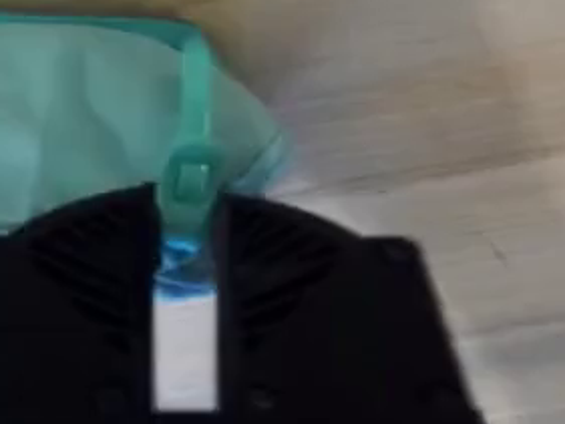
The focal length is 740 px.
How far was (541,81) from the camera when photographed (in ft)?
0.94

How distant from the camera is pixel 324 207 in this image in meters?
0.31

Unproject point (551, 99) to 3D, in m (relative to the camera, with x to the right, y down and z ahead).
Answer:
(0.101, -0.043, 0.293)

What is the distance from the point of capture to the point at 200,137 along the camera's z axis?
8.17 inches

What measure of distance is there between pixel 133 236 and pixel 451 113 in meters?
0.18

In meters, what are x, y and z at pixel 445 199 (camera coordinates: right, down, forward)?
(0.065, -0.006, 0.314)

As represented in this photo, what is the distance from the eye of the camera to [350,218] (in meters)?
0.31

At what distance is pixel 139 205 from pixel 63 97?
0.250ft

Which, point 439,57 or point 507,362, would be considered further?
point 507,362

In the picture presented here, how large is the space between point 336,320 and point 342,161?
17.4 cm

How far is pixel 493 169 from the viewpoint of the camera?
30.8 cm

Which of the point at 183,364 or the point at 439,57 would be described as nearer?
the point at 439,57

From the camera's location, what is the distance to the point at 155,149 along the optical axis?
0.711 feet

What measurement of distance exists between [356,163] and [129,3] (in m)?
0.11

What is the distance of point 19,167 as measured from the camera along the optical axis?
0.21 m

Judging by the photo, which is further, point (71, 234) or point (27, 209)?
point (27, 209)

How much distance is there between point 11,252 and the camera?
0.446 ft

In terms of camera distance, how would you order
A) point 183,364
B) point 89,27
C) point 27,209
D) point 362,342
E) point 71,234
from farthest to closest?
1. point 183,364
2. point 89,27
3. point 27,209
4. point 71,234
5. point 362,342

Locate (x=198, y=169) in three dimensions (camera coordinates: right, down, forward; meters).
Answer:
(-0.024, -0.012, 0.204)

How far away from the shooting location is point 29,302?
4.85 inches

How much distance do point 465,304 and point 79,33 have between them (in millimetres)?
212

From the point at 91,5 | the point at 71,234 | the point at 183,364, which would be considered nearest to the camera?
the point at 71,234

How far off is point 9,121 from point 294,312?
12.5 cm
